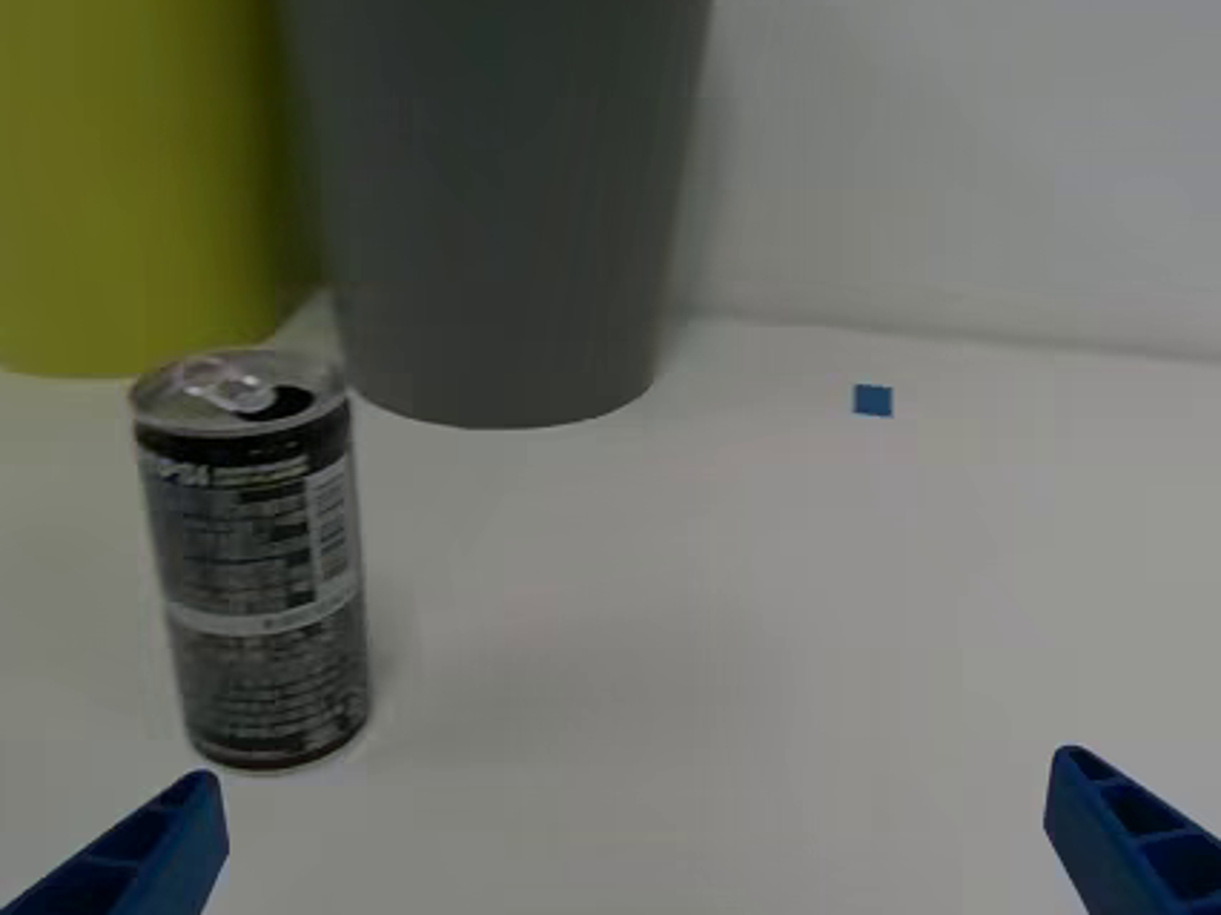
Which one is closer to the lens, the gray bin at pixel (x=503, y=136) or the small dark can, in this image? Reply in plain English.

The nearer one is the small dark can.

Give your best guess for how wide the small dark can is. Reply in plain English.

Somewhere near 50 mm.

Could you tell me how long the small dark can is in the real world? Reply in plain English.

That's around 112 mm.

i need the depth for the light green bin at pixel (x=113, y=107)
Reply in plain English.

The depth is 485 mm.

How far apart are the small dark can at pixel (x=256, y=560) and the gray bin at pixel (x=503, y=136) in real space, point to point? Reply in plain English.

approx 235 mm

